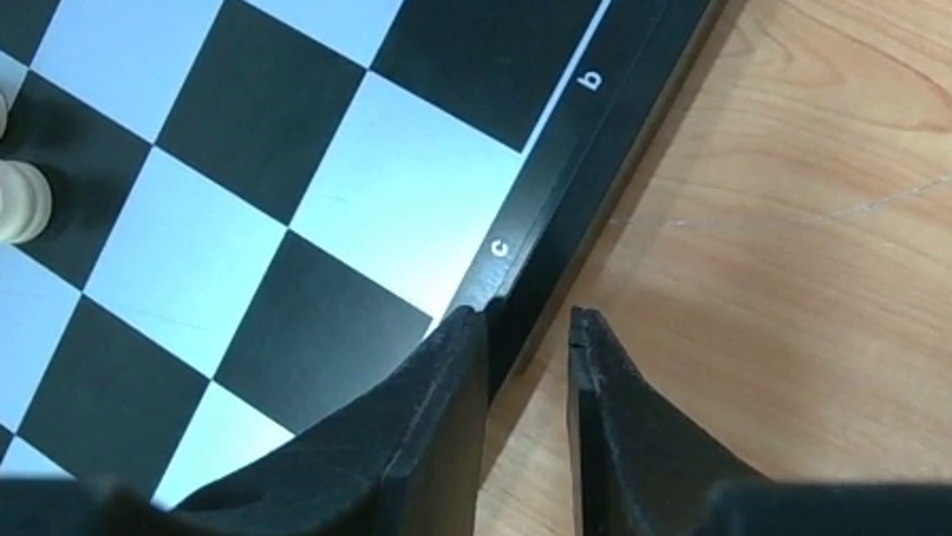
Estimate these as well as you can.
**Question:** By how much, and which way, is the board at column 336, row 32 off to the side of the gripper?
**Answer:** Something like 3.4 cm left.

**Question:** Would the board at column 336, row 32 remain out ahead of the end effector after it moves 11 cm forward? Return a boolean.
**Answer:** False

